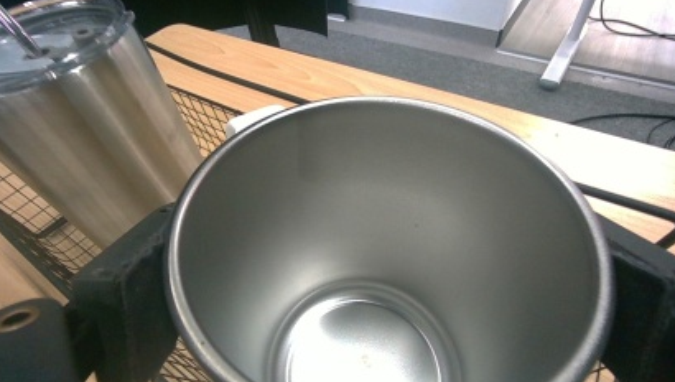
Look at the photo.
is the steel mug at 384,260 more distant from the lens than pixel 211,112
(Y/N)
N
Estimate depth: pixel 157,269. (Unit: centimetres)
Around 6.7 centimetres
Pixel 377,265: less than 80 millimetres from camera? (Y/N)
N
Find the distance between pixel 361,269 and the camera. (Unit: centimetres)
Around 11.5 centimetres
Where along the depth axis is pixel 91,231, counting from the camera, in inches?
Around 8.3 inches
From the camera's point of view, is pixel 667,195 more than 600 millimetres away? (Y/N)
N
